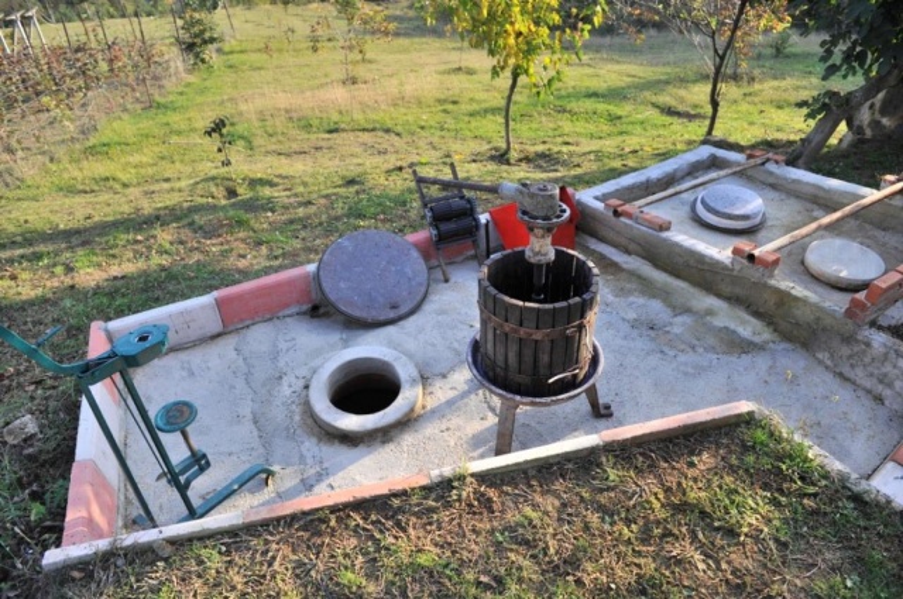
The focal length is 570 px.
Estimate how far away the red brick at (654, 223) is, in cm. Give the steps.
Edges: (638, 215), (671, 227)
Physical size ≈ 34.4 cm
Size in the image = sqrt((671 - 638)^2 + (227 - 215)^2) = 35 px
Distance = focal length * physical size / size in the image = 570 * 34.4 / 35 = 560.2 cm
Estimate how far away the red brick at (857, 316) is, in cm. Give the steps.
Edges: (844, 313), (874, 315)
Physical size ≈ 22.2 cm
Size in the image = sqrt((874 - 844)^2 + (315 - 313)^2) = 30 px
Distance = focal length * physical size / size in the image = 570 * 22.2 / 30 = 421.8 cm
